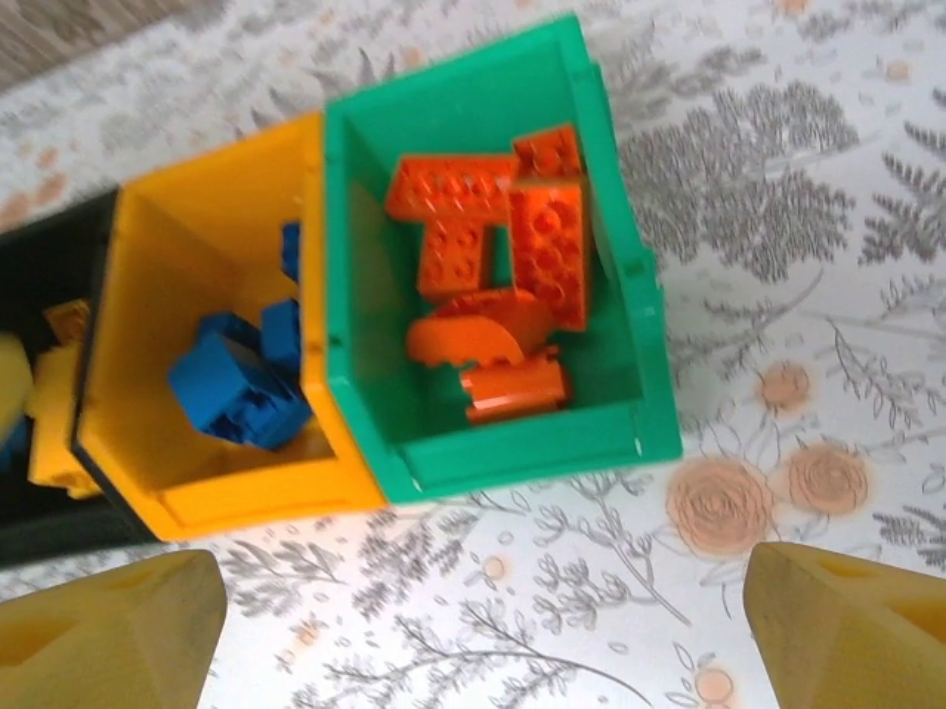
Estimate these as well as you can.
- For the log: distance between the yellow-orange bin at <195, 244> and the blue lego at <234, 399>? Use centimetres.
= 12.1
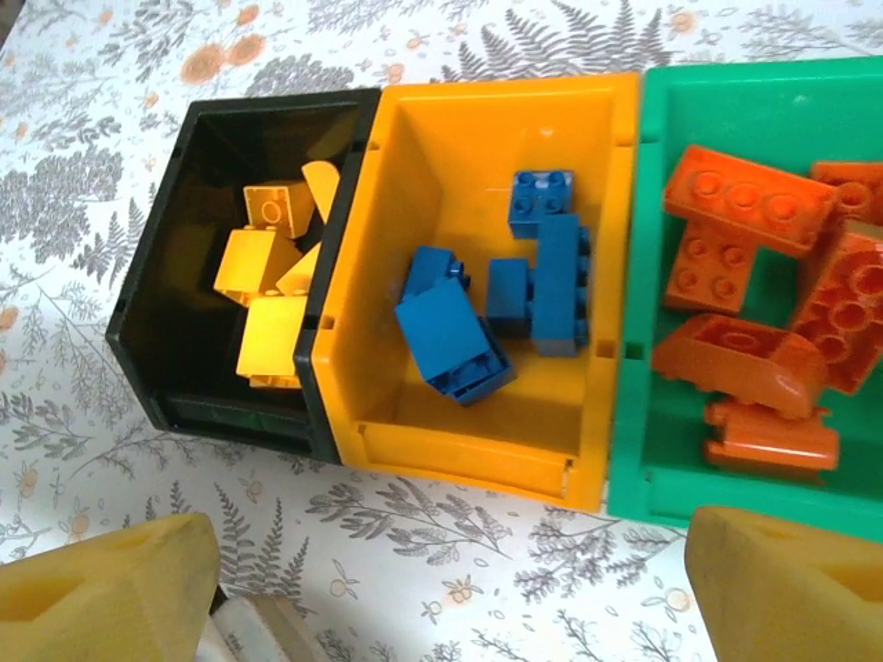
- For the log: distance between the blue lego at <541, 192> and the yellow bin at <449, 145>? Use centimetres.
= 5.4
